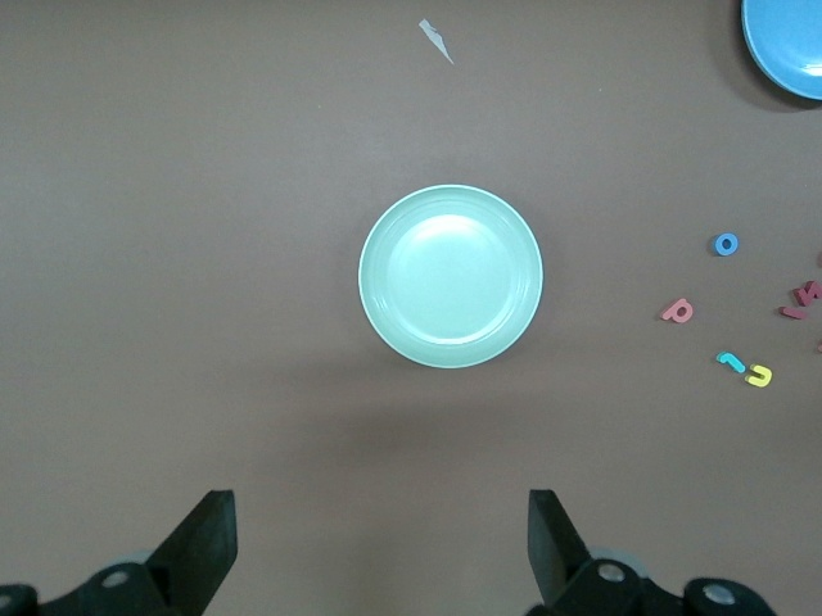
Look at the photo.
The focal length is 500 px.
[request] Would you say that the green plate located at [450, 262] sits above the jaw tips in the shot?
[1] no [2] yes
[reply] 2
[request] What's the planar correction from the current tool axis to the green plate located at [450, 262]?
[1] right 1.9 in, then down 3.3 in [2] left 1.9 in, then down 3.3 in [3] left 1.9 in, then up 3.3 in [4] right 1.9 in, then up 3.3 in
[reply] 4
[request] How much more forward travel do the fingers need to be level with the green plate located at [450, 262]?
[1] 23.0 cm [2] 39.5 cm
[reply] 2
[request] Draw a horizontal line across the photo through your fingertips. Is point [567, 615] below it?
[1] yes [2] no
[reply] 1
